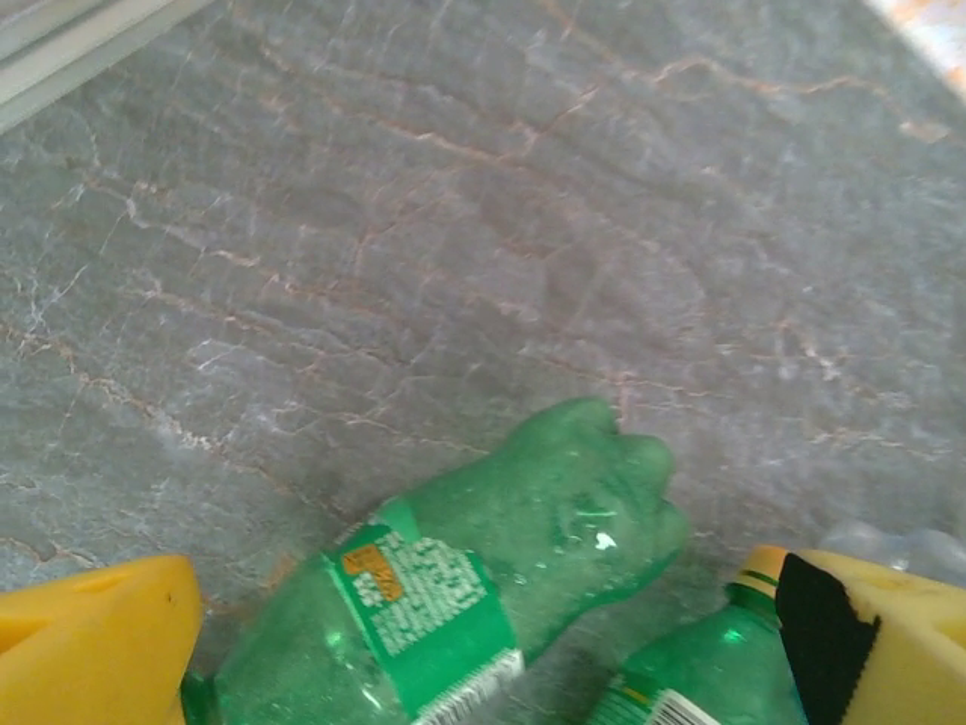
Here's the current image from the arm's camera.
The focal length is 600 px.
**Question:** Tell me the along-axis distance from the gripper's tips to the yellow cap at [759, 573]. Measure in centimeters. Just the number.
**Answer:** 8.1

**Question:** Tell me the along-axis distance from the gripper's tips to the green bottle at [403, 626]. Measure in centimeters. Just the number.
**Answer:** 3.0

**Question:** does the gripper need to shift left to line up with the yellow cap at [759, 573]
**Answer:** No

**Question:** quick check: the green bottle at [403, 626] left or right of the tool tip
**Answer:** left

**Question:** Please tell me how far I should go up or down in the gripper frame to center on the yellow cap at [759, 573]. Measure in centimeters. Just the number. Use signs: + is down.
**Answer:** 7.8

